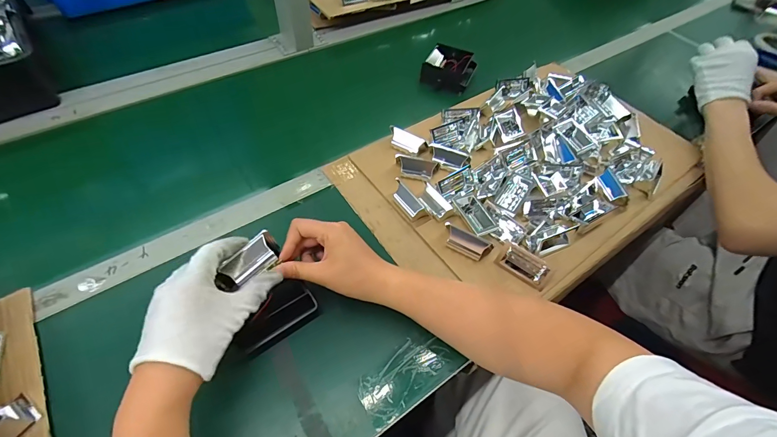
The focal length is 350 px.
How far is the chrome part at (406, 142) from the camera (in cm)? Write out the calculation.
Edges: (390, 128), (427, 145)
Physical size ≈ 6.3 cm
Size in pixels = √((427 − 390)² + (145 − 128)²) = 41 px
Distance from the camera = focal length × physical size ÷ size in pixels = 350 × 6.3 ÷ 41 = 53.8 cm
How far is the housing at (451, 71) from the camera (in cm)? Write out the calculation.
Edges: (422, 62), (472, 76)
Physical size ≈ 10.1 cm
Size in pixels = √((472 − 422)² + (76 − 62)²) = 52 px
Distance from the camera = focal length × physical size ÷ size in pixels = 350 × 10.1 ÷ 52 = 68.0 cm
